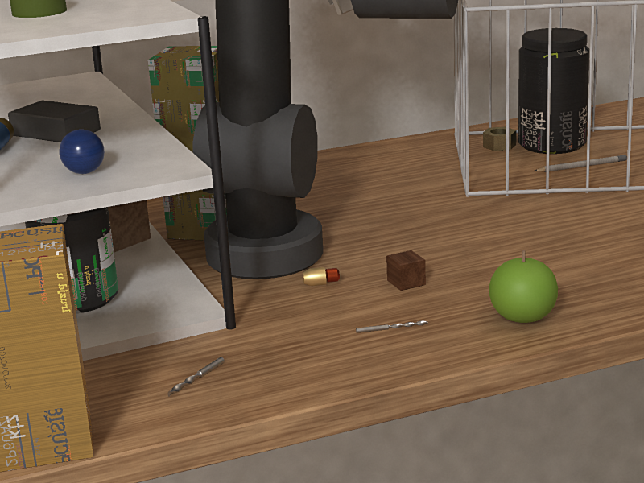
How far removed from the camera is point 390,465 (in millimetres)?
1942

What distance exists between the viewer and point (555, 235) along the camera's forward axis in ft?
4.142

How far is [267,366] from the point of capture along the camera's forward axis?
1.019 metres

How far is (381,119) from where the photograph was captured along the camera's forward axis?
172.6cm

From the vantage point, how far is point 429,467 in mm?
1972

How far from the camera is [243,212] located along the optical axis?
119.7 cm

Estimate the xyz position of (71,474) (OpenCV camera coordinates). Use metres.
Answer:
(-0.189, 0.176, 0.890)

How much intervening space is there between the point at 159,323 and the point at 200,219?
23.2 centimetres

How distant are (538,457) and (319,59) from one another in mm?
834

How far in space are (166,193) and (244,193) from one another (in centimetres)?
17.1

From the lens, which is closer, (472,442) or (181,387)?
(181,387)

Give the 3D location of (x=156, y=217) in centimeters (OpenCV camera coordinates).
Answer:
(-19.3, -2.8, 137.9)

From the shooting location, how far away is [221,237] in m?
1.056

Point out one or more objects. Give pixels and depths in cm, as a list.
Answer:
- block (53, 120): 114.9 cm
- pen (584, 163): 146.3 cm

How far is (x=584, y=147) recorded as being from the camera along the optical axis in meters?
1.539

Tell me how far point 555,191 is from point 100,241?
0.559 m

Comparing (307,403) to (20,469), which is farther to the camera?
(307,403)

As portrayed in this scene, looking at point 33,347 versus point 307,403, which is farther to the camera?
point 307,403
